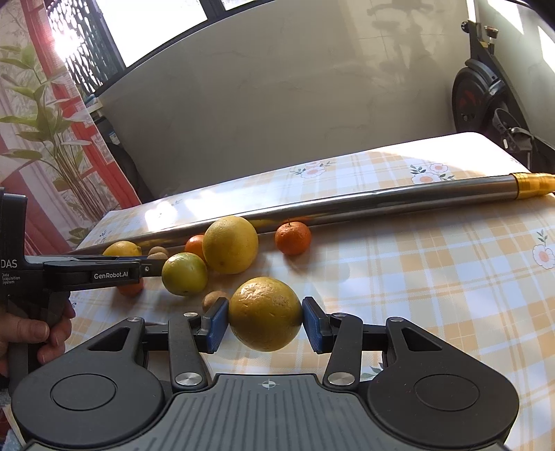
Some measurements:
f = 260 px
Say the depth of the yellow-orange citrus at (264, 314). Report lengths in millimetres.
Its depth is about 121 mm.
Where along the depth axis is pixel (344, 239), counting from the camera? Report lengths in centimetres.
Estimated at 25 cm.
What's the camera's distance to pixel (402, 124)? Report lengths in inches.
44 in.
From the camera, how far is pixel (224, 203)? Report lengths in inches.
16 in, roughly.
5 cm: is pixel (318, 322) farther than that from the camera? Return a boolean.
true
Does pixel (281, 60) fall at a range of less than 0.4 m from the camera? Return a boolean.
false
